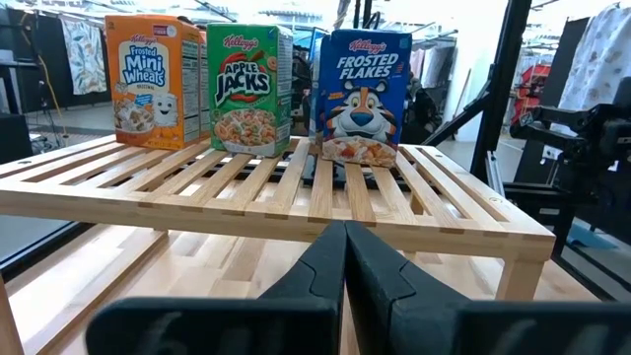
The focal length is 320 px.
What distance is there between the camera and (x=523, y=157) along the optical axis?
11.554 feet

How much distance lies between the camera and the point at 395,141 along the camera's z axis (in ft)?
0.99

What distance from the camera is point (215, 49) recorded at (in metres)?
0.30

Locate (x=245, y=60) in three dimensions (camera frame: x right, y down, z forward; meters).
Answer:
(-0.067, -0.110, 0.294)

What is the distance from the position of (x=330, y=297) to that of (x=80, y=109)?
22.984 feet

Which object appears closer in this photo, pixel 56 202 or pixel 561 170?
pixel 56 202

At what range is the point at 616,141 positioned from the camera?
0.66 meters

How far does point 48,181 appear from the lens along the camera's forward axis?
0.726 feet

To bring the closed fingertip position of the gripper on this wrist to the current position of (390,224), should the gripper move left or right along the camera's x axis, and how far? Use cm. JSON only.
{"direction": "right", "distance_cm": 3.5}

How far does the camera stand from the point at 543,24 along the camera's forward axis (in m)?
3.84

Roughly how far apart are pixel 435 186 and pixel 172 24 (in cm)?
27.7

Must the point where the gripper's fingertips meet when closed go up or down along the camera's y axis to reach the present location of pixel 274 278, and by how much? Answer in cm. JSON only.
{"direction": "down", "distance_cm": 10.7}

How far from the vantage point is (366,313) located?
2.98 inches

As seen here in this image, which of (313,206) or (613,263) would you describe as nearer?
(313,206)

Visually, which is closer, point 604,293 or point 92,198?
point 92,198

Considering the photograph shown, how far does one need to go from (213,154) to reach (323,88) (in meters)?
0.12

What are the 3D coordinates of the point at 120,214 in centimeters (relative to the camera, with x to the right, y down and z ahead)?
(-12.6, 2.2, 20.2)

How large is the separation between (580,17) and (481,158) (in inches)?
141.17

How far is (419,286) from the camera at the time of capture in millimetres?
62

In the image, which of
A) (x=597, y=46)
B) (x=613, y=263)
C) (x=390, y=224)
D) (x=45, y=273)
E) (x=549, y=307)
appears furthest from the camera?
(x=597, y=46)

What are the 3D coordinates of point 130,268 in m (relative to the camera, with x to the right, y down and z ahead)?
(-0.237, 0.112, 0.402)

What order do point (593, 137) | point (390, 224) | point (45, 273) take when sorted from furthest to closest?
point (593, 137) > point (45, 273) > point (390, 224)

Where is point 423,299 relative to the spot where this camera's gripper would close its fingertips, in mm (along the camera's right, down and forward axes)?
(9, 3, -52)

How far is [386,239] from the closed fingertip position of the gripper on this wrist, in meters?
0.10

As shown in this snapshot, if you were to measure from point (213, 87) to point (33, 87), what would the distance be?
480.2cm

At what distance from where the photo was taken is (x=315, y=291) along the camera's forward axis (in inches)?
2.36
